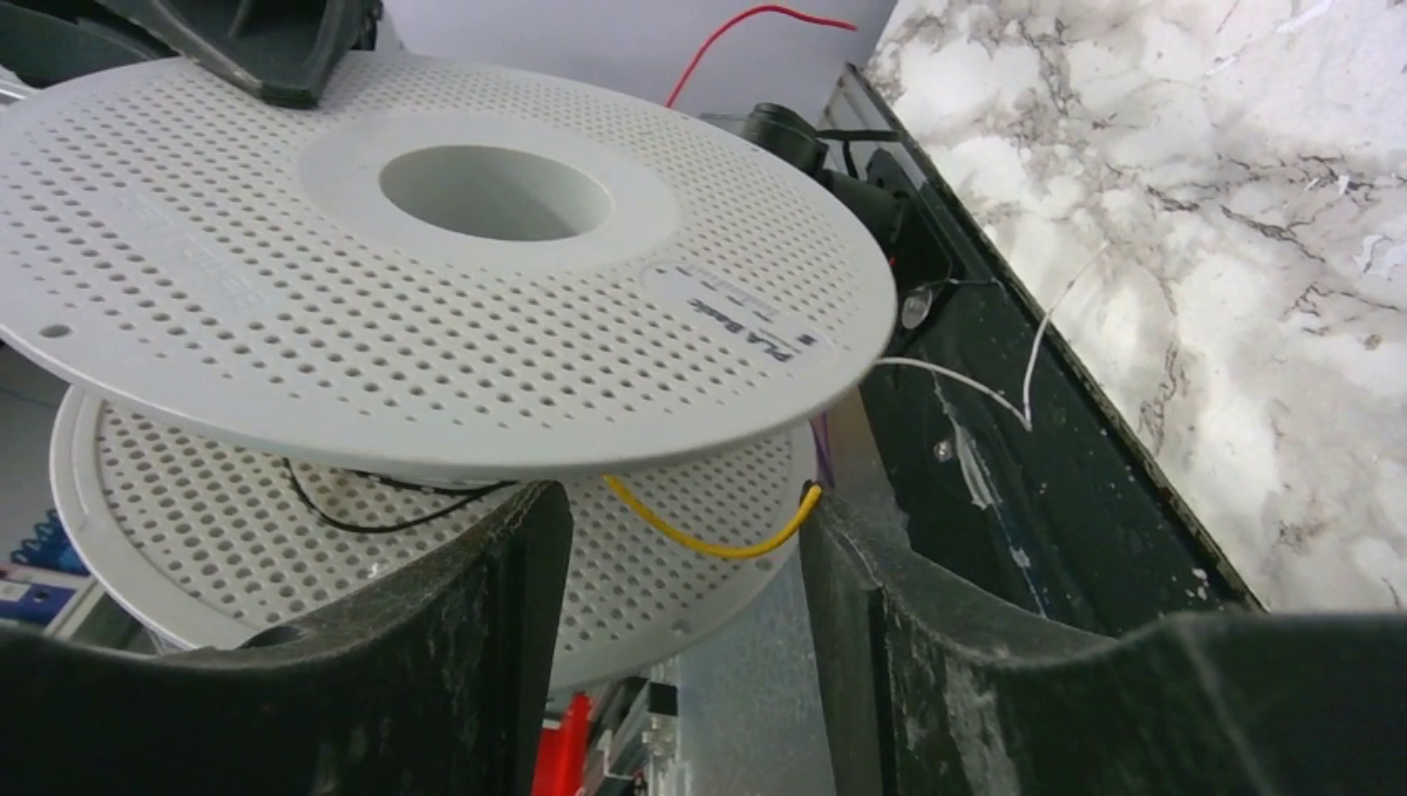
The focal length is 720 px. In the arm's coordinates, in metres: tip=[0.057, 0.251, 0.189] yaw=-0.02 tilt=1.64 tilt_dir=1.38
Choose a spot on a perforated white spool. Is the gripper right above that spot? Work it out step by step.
Perforated white spool: at (208, 551)
Where the gripper would land: (1314, 663)
Offset right in the image ~ -0.044 m
Offset up in the image ~ -0.009 m (measured in the arm's xy plane; from this camera angle, the point appears above the landing spot)
Image right, in the arm's axes = (cos(yaw), sin(yaw)) = (cos(-0.02), sin(-0.02)) = (1.000, -0.020)
Image up, in the arm's axes = (-sin(yaw), cos(yaw)) = (0.020, 1.000)
Move = offset right * image right + offset up * image up = -0.044 * (1.000, -0.020) + (-0.009) * (0.020, 1.000) = (-0.044, -0.008) m
New position = tip + move = (0.057, 0.251) + (-0.044, -0.008) = (0.013, 0.243) m
Distance to move = sqrt((-0.044)**2 + (-0.008)**2) = 0.045 m
Lined up (within 0.02 m)? 0.045 >= 0.02, so no
